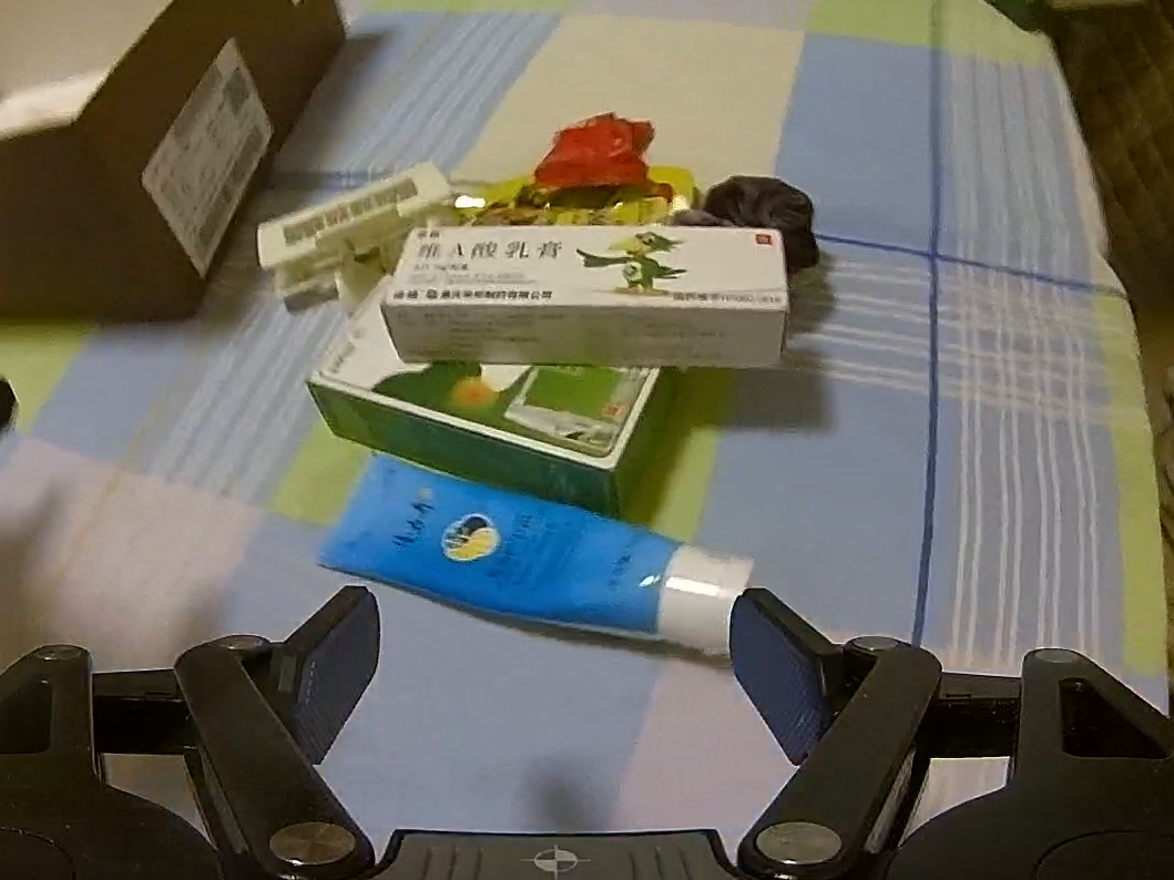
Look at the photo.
Query: Can you see whether the red sachet at (596,151) or the brown box at (60,141) is farther from the camera? Answer in a sentence.
Result: The red sachet is deeper.
Query: Can you see whether the dark scrunchie at (751,201) or the blue plastic hand-cream tube at (460,541) is farther from the camera? Answer in a sentence.
Result: The dark scrunchie is deeper.
Query: Determine whether the small white carton at (571,292) is narrower than 6 centimeters.
Result: Yes.
